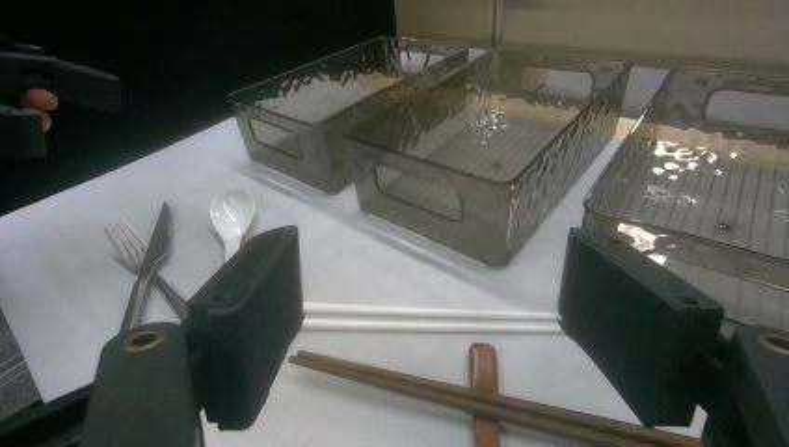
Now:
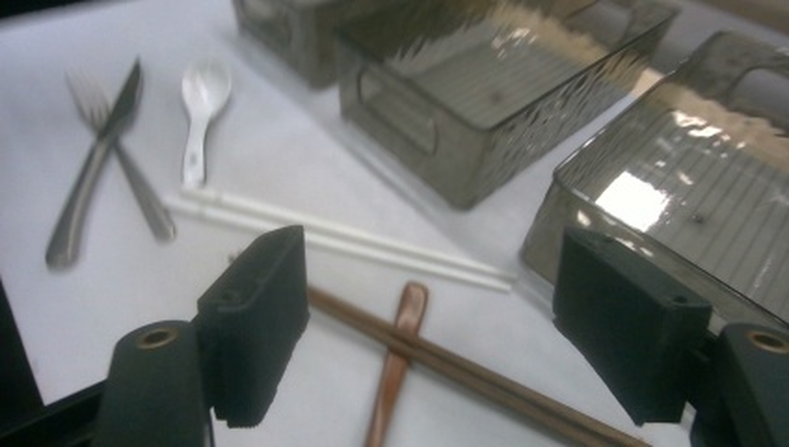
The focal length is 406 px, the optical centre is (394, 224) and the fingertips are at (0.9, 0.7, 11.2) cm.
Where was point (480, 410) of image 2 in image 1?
out of view
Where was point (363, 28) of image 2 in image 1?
[368, 129]
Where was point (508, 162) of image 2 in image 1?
[531, 213]
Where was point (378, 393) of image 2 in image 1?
out of view
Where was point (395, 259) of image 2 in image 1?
[451, 326]
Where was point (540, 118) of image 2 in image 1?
[549, 167]
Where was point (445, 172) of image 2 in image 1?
[476, 234]
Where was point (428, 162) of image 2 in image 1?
[457, 229]
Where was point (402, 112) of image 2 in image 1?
[423, 189]
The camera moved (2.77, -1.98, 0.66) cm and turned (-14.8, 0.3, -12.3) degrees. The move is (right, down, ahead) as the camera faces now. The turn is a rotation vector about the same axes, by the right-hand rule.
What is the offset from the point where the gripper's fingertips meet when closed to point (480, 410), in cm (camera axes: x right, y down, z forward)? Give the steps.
In image 1: out of view, so can't triangulate
Depth by eye: about 21.4 cm
Right of the camera = (x - centre x) * depth / focal length = (480 - 394) * 21.4 / 406 = 4.5 cm
Down from the camera = (y - centre y) * depth / focal length = (410 - 224) * 21.4 / 406 = 9.8 cm
Offset = (right, down, depth) - fingertips = (4.5, 9.8, 21.4) - (0.9, 0.7, 11.2) = (3.6, 9.1, 10.2) cm
Would closing now pinch that exact spot? no
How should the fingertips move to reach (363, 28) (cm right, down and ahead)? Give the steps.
In image 1: (368, 129)
Lens distortion: small
With the camera's turn undone = (368, 129) rotated by (14.8, -0.3, 12.3) degrees = (398, 5)
Disparity in x = 398 - 363 = 35 px
Pixels from centre = 398 - 394 = 4 px
Depth = (focal length * move right - pixels from centre * move ahead) / disparity = (406 * 2.77 - 4 * 0.66) / 35 = (1124.62 - 2.64) / 35 = 1121.98 / 35 = 32.1 cm
Right of the camera = (x - centre x) * depth / focal length = (363 - 394) * 32.1 / 406 = -2.5 cm
Down from the camera = (y - centre y) * depth / focal length = (28 - 224) * 32.1 / 406 = -15.5 cm
Offset = (right, down, depth) - fingertips = (-2.5, -15.5, 32.1) - (0.9, 0.7, 11.2) = (-3.4, -16.2, 20.9) cm
Would closing now pinch that exact spot? no
